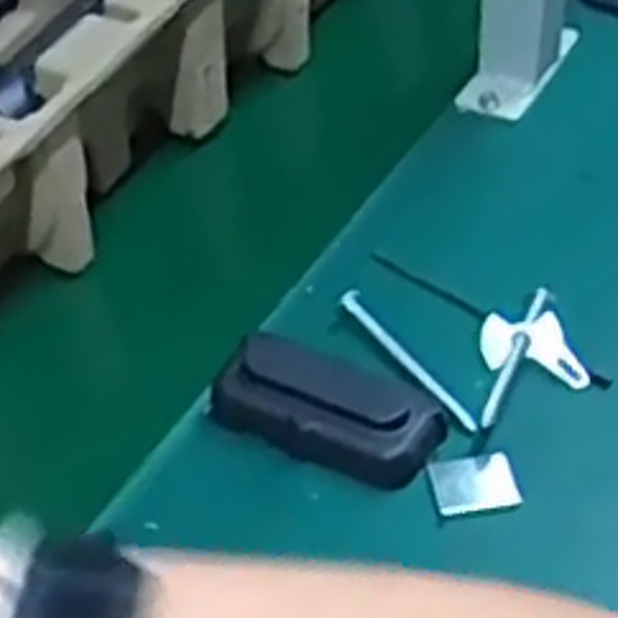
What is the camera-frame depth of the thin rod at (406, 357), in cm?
69.8
